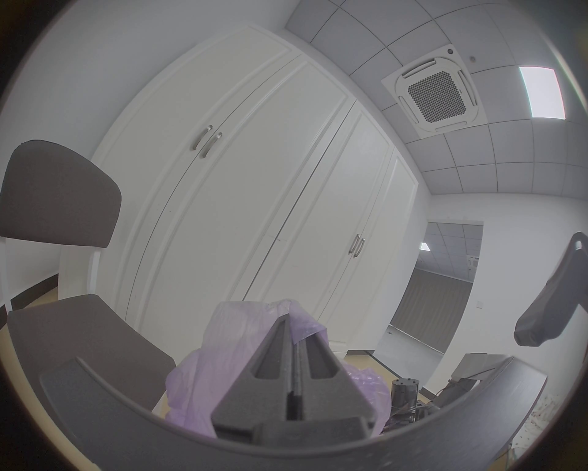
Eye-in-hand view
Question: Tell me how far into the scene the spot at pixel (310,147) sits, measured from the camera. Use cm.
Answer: 62.1 cm

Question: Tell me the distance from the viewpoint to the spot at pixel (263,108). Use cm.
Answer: 52.2 cm

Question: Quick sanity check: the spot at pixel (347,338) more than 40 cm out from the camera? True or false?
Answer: true

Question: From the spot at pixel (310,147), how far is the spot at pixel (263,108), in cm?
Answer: 25.2 cm

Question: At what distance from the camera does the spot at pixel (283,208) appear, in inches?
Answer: 23.8 in

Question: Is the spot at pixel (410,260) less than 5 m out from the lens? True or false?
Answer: true

